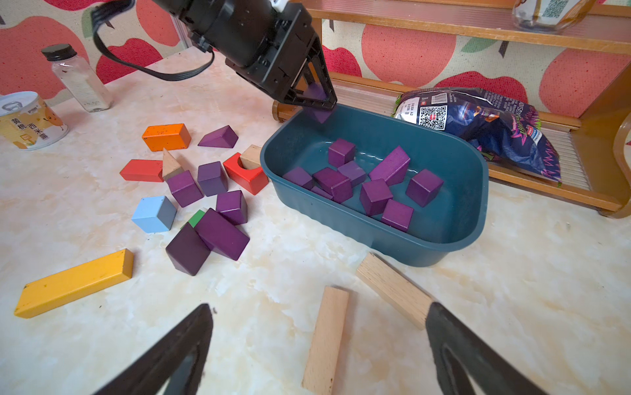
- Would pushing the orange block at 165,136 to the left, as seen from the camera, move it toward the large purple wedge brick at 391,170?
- No
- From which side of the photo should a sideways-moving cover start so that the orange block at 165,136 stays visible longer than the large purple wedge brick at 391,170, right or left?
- Right
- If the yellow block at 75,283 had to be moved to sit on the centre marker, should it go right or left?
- Right
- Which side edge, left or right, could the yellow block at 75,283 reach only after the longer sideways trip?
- Right
